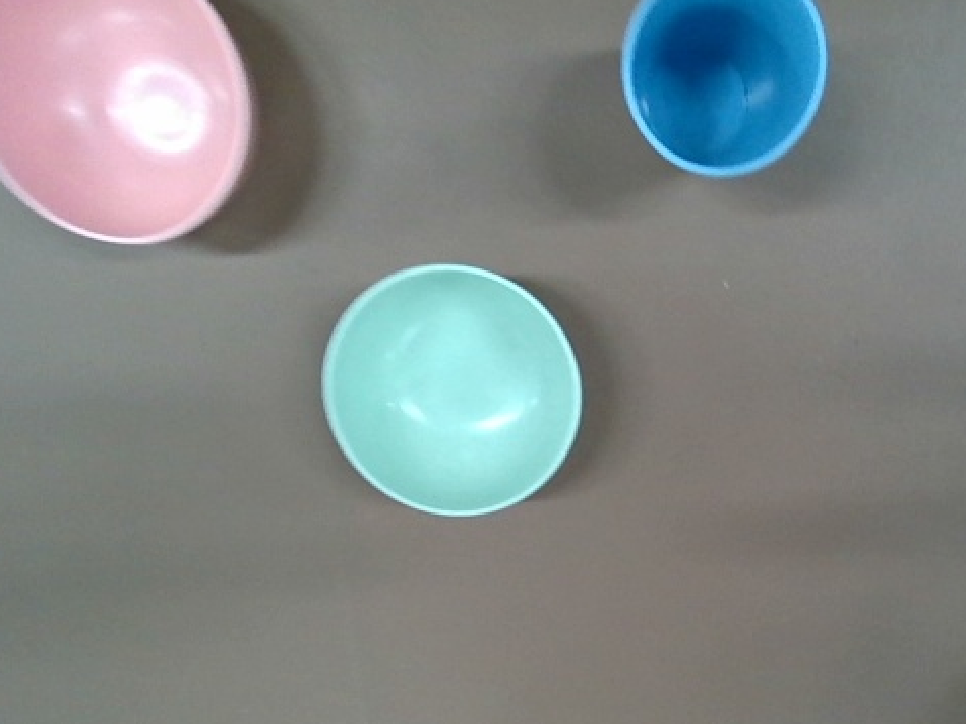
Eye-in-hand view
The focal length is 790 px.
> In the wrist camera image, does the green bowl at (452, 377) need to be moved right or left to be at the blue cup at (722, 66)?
Right.
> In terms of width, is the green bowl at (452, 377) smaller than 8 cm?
No.
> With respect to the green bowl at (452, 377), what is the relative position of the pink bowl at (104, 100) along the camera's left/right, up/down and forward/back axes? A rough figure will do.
17 cm to the left; 14 cm up; 5 cm back.
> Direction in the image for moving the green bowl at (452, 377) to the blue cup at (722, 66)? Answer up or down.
Up.
